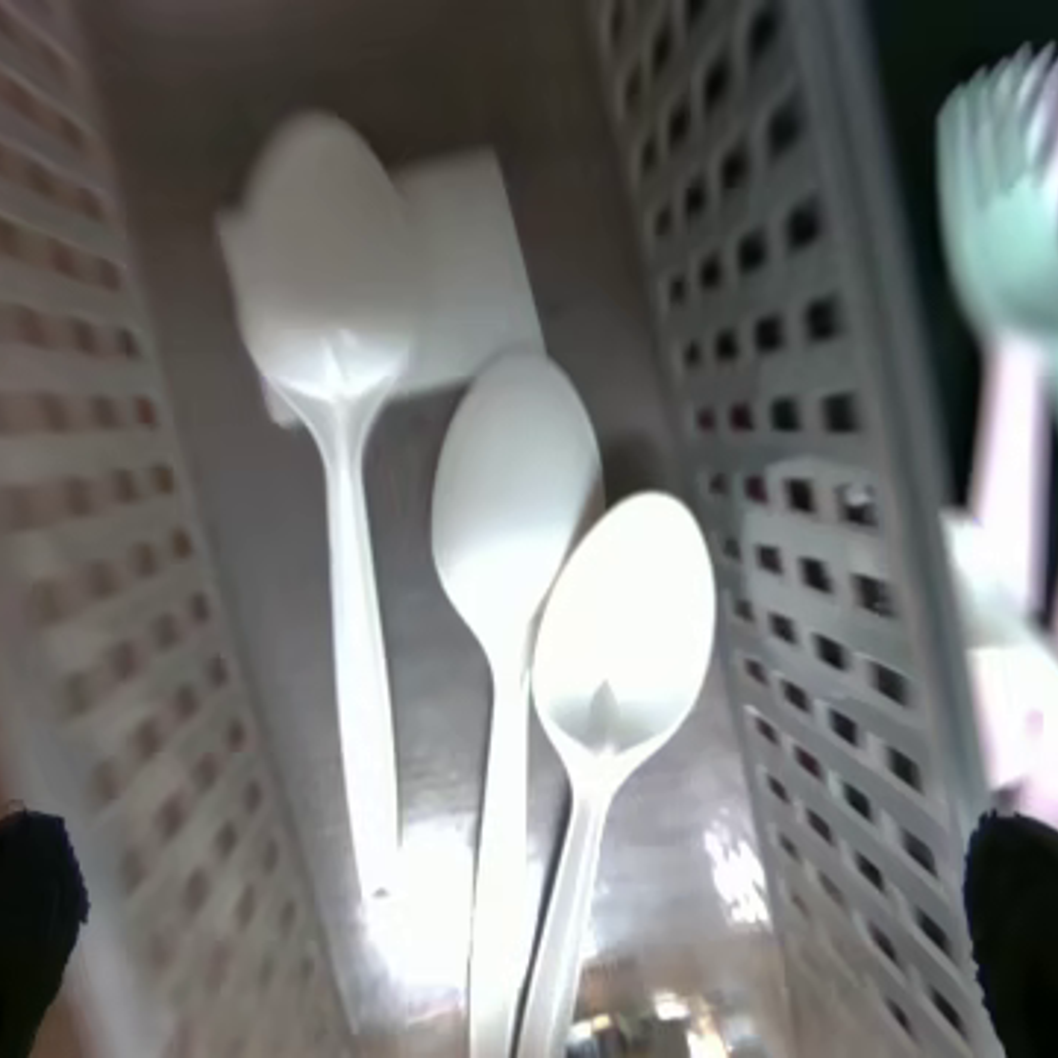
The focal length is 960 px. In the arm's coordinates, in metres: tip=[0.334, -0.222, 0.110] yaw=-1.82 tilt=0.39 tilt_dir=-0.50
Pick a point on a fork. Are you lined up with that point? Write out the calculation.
Fork: at (1015, 248)
Spot straight below the gripper: (451, 638)
Offset right in the picture ≈ 0.118 m
Offset up in the picture ≈ 0.086 m
Picture right, in the arm's axes = (cos(yaw), sin(yaw)) = (cos(-1.82), sin(-1.82)) = (-0.247, -0.969)
Picture up, in the arm's axes = (-sin(yaw), cos(yaw)) = (0.969, -0.247)
Move = offset right × picture right + offset up × picture up = 0.118 × (-0.247, -0.969) + 0.086 × (0.969, -0.247) = (0.054, -0.136) m
Goal = tip + move = (0.334, -0.222) + (0.054, -0.136) = (0.388, -0.358) m
Length of the move = √(0.054² + (-0.136)²) = 0.146 m
Lined up (within 0.02 m)? 0.146 ≥ 0.02, so no
